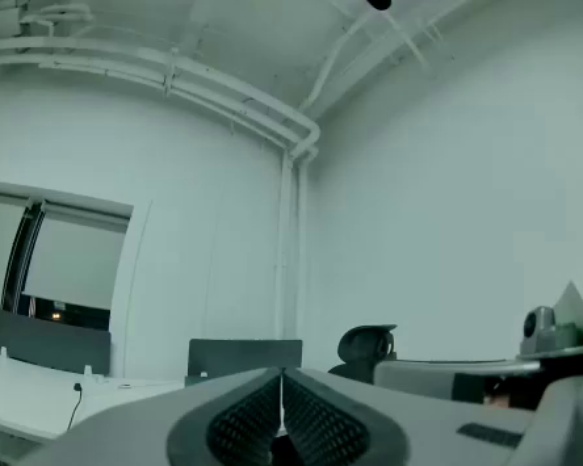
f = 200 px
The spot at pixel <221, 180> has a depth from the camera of 1.55 metres.
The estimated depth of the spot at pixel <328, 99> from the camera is 2.03 metres.
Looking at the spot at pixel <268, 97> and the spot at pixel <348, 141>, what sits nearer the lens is the spot at pixel <268, 97>.
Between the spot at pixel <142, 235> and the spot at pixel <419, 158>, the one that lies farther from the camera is the spot at pixel <419, 158>.
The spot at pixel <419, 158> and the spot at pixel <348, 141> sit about 0.82 metres from each other.
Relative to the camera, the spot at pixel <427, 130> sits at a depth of 1.29 metres.
